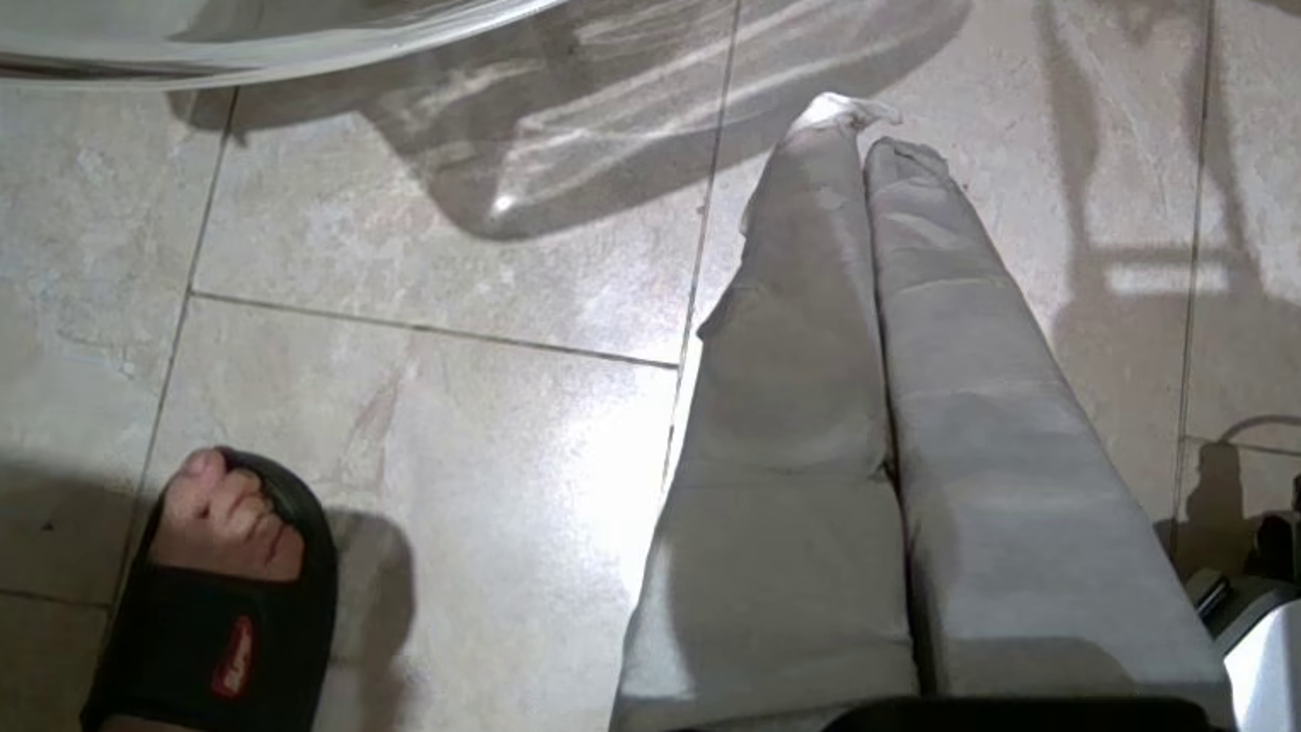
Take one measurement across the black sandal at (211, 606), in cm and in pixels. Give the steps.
Actual span ≈ 12.4 cm
Edges: (127, 583), (331, 639)
Span in pixels = sqrt((331 - 127)^2 + (639 - 583)^2) = 212 px
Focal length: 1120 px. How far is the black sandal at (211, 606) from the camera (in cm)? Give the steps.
Distance = focal length * actual span / span in pixels = 1120 * 12.4 / 212 = 65.5 cm
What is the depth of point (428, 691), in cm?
70.7
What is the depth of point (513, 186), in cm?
76.4
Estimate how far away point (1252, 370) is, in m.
0.744
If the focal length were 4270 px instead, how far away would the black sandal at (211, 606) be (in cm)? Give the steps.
Distance = focal length * actual span / span in pixels = 4270 * 12.4 / 212 = 249.8 cm
